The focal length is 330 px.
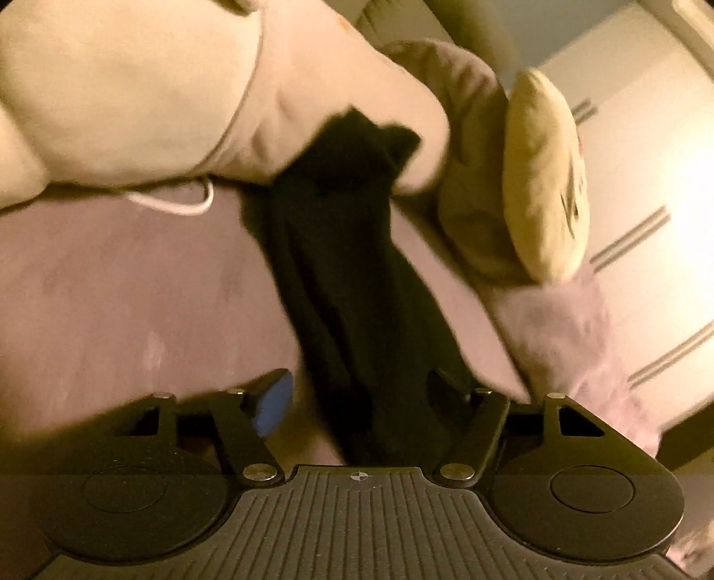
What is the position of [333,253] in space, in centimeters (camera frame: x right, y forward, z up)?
(-2.0, 19.8, 2.4)

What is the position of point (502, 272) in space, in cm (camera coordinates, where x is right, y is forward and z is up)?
(17.8, 41.1, 2.6)

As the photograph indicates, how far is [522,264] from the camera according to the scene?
15.62 inches

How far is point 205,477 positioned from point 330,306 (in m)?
0.132

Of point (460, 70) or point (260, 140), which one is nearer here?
point (260, 140)

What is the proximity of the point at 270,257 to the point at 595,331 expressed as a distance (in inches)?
20.84

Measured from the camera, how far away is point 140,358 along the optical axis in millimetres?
100

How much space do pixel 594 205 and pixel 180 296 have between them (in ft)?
7.106

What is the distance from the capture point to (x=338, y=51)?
15.0 cm

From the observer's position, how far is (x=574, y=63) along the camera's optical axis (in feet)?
4.843

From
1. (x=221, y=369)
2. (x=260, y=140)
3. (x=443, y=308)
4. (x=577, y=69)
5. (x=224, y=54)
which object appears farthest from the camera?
(x=577, y=69)

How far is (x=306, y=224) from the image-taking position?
0.193m

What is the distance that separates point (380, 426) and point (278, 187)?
0.482ft

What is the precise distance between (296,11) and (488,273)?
37.6 centimetres

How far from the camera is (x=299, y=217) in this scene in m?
0.192

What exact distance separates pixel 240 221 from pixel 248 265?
30 millimetres

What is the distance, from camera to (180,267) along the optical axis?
13.1 centimetres

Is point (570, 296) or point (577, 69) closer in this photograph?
point (570, 296)

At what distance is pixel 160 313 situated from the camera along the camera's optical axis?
0.376ft

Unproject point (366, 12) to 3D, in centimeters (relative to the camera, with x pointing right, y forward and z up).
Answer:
(0.2, 64.8, 74.1)

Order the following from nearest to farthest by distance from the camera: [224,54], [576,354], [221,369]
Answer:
1. [224,54]
2. [221,369]
3. [576,354]

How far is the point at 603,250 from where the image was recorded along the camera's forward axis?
5.387 ft

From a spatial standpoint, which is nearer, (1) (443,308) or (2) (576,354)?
(1) (443,308)
